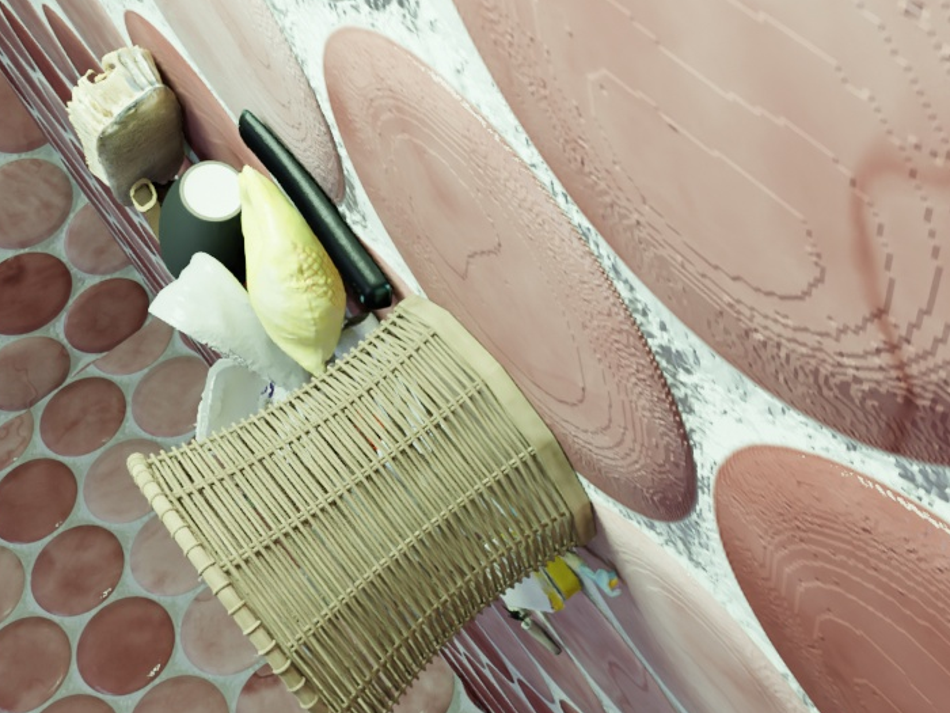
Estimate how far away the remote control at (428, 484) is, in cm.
104.3
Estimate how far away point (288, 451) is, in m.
1.34
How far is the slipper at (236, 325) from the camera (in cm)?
102.5
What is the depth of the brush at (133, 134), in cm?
107.1
